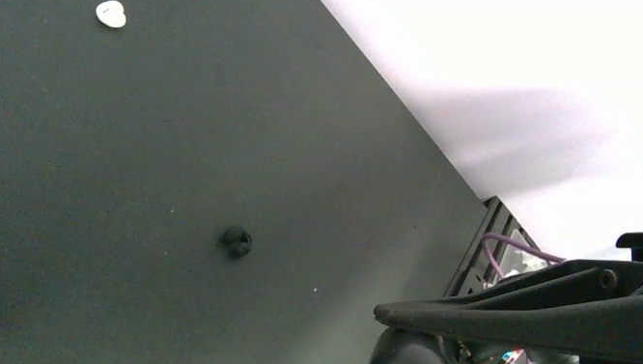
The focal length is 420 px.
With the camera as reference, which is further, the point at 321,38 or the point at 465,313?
the point at 321,38

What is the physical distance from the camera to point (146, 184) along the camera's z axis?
13.83 inches

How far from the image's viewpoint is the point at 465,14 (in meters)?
0.600

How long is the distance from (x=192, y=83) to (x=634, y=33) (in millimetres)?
540

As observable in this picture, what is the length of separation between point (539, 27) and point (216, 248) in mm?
512

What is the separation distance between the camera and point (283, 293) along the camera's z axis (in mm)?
372

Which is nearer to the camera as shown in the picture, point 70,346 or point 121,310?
point 70,346

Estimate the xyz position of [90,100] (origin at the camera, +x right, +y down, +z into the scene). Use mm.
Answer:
(-188, -66, 362)

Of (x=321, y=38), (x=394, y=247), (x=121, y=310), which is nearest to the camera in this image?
(x=121, y=310)

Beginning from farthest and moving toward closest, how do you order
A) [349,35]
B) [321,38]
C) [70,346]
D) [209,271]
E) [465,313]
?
1. [349,35]
2. [321,38]
3. [209,271]
4. [70,346]
5. [465,313]

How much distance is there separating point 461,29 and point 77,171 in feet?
1.735

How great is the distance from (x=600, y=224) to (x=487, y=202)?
17.9cm

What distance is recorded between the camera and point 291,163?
0.459m

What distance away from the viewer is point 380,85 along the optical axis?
2.179 ft

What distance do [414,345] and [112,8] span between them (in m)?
0.430

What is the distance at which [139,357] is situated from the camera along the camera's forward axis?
28.5 cm

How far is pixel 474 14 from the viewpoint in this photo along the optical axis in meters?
0.595

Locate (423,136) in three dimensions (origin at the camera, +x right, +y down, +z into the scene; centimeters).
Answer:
(16.3, -7.2, 66.3)

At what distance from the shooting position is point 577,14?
0.529 meters

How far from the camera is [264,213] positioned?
15.90 inches

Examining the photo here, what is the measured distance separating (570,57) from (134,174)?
1.828 ft

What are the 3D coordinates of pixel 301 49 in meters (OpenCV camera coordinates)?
(-0.026, -0.179, 0.582)

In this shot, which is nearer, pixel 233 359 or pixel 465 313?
pixel 465 313
